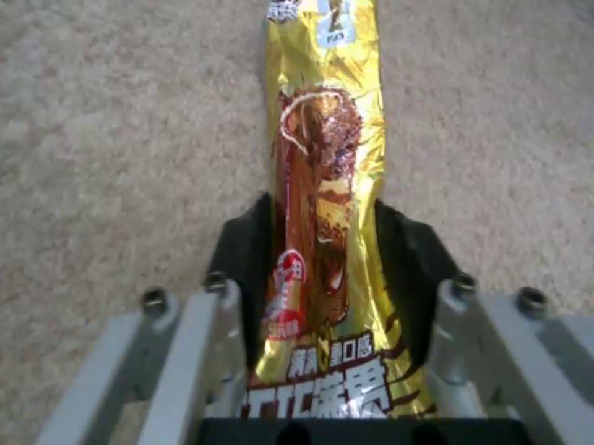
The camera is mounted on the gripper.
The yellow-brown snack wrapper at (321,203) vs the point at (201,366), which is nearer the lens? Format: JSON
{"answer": "point at (201,366)"}
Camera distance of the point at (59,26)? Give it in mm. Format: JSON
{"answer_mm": 164}
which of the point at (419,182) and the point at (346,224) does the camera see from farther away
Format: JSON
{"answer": "point at (419,182)"}
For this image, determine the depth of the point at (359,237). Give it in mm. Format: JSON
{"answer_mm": 120}
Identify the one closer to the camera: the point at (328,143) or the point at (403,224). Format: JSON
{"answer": "point at (403,224)"}
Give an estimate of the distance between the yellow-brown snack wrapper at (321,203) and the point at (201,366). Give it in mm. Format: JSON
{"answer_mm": 72}
